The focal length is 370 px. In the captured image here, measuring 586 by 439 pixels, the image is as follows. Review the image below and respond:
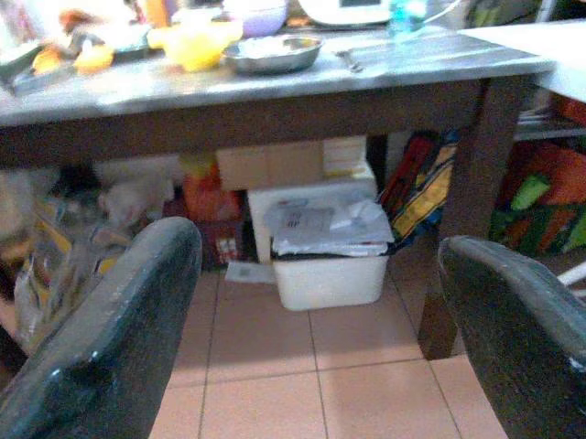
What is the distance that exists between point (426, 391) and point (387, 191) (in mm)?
629

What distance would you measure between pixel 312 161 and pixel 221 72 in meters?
0.540

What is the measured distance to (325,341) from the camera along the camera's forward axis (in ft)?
3.313

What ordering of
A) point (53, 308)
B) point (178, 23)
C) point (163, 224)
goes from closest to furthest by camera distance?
point (163, 224) → point (178, 23) → point (53, 308)

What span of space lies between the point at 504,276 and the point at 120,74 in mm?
719

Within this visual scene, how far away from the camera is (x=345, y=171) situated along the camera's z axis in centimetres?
115.3

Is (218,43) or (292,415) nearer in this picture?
(218,43)

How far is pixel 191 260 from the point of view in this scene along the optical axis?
0.308 ft

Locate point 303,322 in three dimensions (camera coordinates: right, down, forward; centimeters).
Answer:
(2.1, 29.6, 107.3)

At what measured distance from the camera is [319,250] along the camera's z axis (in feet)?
3.162

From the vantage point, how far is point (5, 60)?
702 mm

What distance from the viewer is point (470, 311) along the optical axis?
0.086 meters

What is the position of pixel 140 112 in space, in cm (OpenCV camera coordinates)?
(-21.4, -14.9, 50.9)

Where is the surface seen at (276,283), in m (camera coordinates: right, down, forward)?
(-0.066, 0.206, 1.210)

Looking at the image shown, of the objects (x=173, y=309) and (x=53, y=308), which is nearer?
(x=173, y=309)

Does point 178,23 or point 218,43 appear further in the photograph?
point 178,23

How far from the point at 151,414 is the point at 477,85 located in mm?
603

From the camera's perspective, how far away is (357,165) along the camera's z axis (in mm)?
1150

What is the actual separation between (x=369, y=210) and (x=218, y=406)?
62.3cm

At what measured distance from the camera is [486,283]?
0.079 meters

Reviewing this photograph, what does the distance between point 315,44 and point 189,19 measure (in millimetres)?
381

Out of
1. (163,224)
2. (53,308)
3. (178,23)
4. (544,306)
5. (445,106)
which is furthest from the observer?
(53,308)

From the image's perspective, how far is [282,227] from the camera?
3.331 feet
